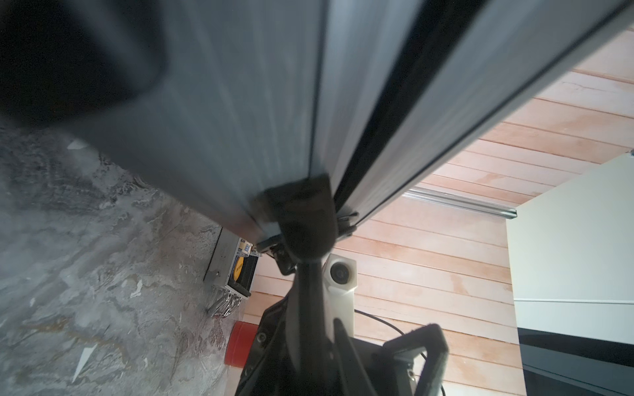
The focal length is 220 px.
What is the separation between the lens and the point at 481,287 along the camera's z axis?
82.0 centimetres

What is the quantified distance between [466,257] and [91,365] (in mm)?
1029

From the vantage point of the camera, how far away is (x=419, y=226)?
0.872m

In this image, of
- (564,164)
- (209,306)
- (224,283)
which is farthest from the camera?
(564,164)

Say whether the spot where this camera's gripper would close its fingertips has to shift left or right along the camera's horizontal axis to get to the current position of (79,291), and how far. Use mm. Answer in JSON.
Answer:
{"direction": "left", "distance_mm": 141}

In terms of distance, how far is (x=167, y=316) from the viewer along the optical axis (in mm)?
237

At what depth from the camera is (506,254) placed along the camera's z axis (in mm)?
874

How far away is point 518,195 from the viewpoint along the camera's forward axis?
0.826m

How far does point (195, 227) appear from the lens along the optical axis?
0.862 feet

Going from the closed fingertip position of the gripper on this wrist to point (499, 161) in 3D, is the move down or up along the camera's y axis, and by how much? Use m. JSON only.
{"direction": "up", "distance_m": 0.178}

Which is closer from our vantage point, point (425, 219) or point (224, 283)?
point (224, 283)

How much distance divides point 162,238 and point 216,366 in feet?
1.242

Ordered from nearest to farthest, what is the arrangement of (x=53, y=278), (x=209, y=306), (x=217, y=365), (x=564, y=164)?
(x=53, y=278) < (x=209, y=306) < (x=217, y=365) < (x=564, y=164)

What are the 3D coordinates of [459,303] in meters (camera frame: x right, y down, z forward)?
(0.528, 0.336, 0.791)

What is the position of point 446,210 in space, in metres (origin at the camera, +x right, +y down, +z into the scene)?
(0.554, 0.028, 0.911)

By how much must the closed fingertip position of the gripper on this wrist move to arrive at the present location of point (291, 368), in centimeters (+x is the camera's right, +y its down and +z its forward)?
(-0.6, -0.5, -3.0)

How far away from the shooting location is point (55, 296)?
12.1 cm

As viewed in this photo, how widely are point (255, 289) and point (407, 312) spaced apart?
1.704ft

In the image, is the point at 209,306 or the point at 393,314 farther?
the point at 393,314

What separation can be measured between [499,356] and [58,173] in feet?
3.650

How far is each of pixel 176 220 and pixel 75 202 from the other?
101 mm

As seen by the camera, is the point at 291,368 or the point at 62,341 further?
the point at 62,341

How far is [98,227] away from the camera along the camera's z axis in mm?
139

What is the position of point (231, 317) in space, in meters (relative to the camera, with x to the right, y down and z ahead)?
(-0.179, 0.242, 0.501)

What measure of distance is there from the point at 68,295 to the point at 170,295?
0.377ft

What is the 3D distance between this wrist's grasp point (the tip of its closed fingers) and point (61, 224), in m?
0.141

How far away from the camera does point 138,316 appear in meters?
0.191
